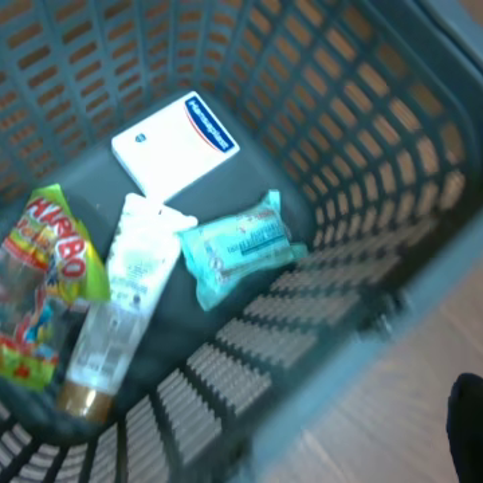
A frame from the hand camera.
Can you confirm the jaws are lined up with the white box @ (171, 148) to within 3 centimetres? Format: JSON
=> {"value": false}
Is the candy bag @ (234, 247) beyond where the jaws end up after a 70 centimetres advance along their pointing direction? Format: JSON
=> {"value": false}
Still short of the white box @ (171, 148) after the jaws advance 80 centimetres straight ahead? Format: JSON
=> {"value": false}
